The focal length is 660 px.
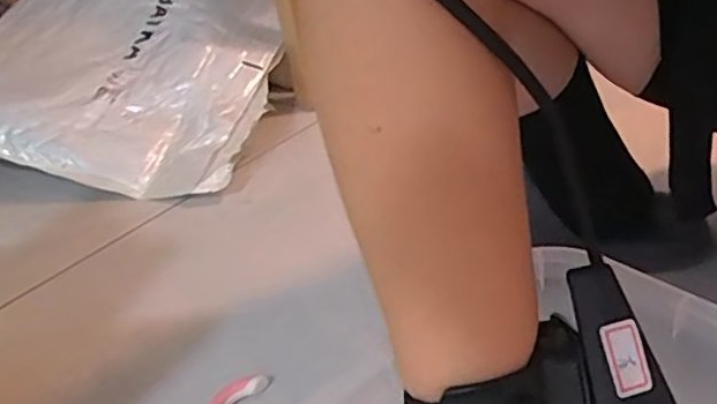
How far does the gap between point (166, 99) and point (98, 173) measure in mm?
123

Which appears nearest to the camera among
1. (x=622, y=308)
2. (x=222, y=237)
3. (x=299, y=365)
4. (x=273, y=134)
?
(x=622, y=308)

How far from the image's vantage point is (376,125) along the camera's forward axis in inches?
7.65

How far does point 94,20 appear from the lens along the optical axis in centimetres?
98.7

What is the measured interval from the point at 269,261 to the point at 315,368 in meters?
0.180

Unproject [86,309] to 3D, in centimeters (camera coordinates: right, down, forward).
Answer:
(-25.2, 9.9, 67.2)

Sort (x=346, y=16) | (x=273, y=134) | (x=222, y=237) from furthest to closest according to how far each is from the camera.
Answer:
(x=273, y=134) → (x=222, y=237) → (x=346, y=16)

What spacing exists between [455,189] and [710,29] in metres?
0.249

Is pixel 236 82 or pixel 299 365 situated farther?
pixel 236 82

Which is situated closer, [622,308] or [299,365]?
[622,308]

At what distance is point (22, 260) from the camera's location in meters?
0.746

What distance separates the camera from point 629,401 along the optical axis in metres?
0.217

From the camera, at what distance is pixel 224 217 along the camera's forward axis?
0.775m

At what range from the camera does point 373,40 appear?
19.1 cm

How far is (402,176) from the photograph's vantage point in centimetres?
19.6

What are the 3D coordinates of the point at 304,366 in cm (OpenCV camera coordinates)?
(-4.2, 13.2, 55.8)

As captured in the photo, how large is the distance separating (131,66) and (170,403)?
527mm

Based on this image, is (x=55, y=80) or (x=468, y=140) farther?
(x=55, y=80)

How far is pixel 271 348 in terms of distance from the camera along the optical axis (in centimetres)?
57.4

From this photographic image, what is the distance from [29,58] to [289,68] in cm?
33.8

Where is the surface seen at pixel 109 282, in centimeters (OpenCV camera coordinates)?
(-24.3, 7.7, 70.3)

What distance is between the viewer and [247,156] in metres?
0.838

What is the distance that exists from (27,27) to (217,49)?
0.905 feet
